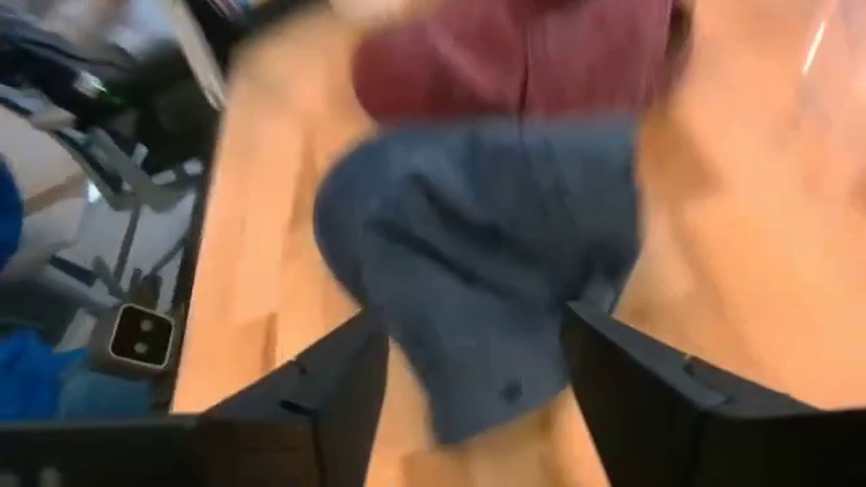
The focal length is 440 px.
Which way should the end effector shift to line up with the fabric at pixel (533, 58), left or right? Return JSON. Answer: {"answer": "right"}
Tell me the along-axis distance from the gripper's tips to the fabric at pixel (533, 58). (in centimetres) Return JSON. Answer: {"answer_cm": 20.3}
